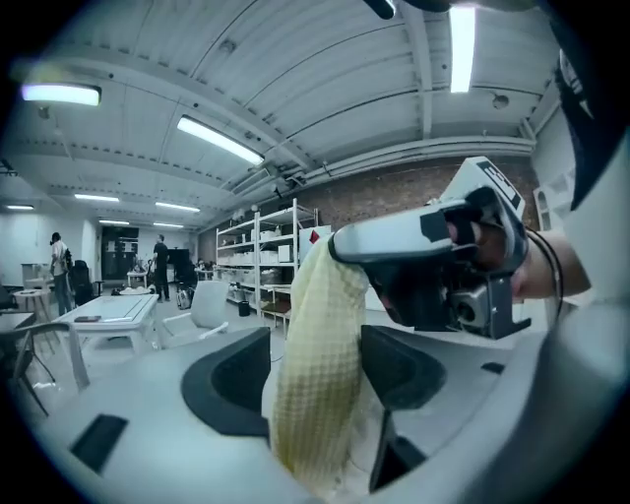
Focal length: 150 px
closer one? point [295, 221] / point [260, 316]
point [295, 221]
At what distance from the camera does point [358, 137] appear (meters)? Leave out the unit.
1.91
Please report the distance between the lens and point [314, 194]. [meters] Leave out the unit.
2.84
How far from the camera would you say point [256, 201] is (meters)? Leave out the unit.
3.62
